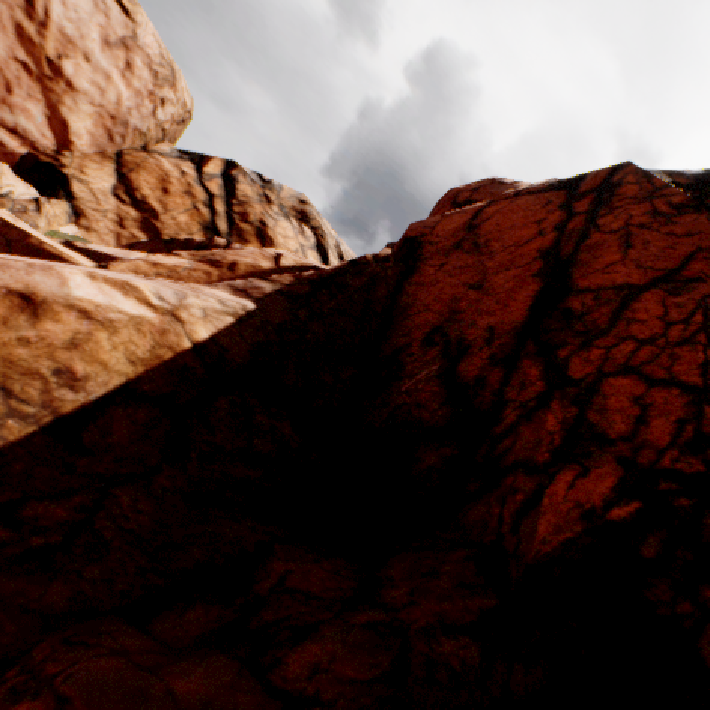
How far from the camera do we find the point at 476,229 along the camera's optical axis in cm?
1329

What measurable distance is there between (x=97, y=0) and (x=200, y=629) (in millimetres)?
37937

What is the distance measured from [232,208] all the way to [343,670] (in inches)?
1375

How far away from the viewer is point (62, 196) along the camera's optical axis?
29.4m

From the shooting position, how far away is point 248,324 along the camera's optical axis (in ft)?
32.0

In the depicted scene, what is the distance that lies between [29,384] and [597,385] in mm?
8739

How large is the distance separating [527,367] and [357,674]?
252 inches

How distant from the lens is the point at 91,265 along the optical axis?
43.3ft

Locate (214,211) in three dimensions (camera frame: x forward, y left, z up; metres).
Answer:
(34.44, 9.79, 10.00)

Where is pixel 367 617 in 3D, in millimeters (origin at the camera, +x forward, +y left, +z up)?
(5682, -162, -3174)

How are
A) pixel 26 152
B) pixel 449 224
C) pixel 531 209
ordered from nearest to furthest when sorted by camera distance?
pixel 531 209 < pixel 449 224 < pixel 26 152

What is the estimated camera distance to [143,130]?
35.1 metres

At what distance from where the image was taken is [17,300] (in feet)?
22.4

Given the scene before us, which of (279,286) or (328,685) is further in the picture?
(279,286)

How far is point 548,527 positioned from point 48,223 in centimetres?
2899

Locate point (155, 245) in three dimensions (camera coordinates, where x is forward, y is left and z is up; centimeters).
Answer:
(1726, 696, 380)

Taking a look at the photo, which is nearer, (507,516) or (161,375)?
(507,516)

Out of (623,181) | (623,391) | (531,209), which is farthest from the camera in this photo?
(531,209)

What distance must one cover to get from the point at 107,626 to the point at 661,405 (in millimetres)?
8112

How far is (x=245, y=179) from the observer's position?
124 feet

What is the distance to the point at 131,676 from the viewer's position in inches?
167

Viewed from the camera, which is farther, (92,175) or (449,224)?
(92,175)

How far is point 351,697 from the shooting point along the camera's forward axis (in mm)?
4645
